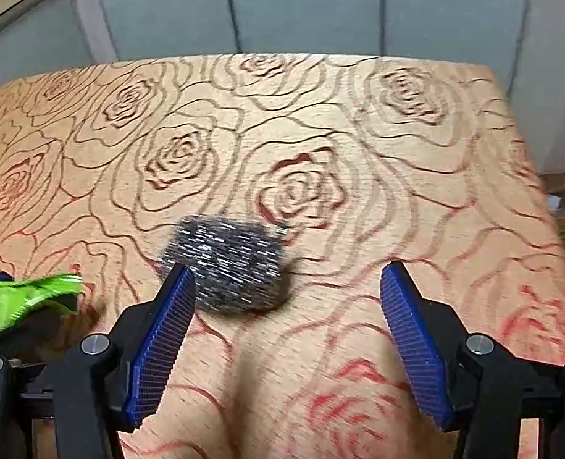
The range from the camera to the round steel-wool scouring ball at (x=226, y=265) is 6.5 inches.
The distance between the lens and the spot at pixel (x=481, y=345) is 3.0 inches.
The camera sees the spot at pixel (x=107, y=420) at a depth of 2.4 inches.
The distance from the camera to the spot at pixel (x=12, y=196) is 10.5 inches.
The camera sees the spot at pixel (x=4, y=211) at a depth of 10.1 inches.
Straight-line distance, the spot at pixel (x=107, y=420) to the round steel-wool scouring ball at (x=226, y=265): 4.2 inches.
The camera is separated from the spot at pixel (x=514, y=34) by 28.9 inches.
